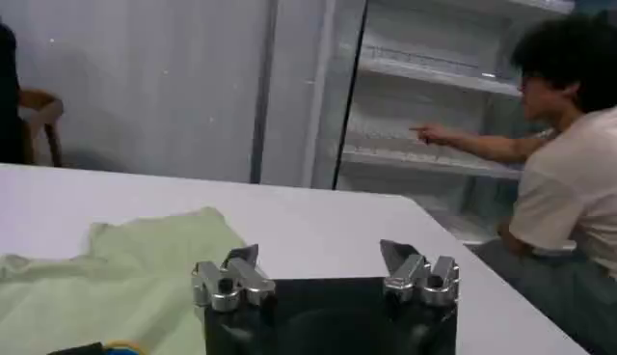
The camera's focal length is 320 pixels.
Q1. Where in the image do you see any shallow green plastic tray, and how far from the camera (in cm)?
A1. No shallow green plastic tray in view, so I can't say.

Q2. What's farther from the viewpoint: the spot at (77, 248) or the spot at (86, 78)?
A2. The farther one is the spot at (86, 78).

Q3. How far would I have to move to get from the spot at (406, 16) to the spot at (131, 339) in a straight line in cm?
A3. 175.2 centimeters

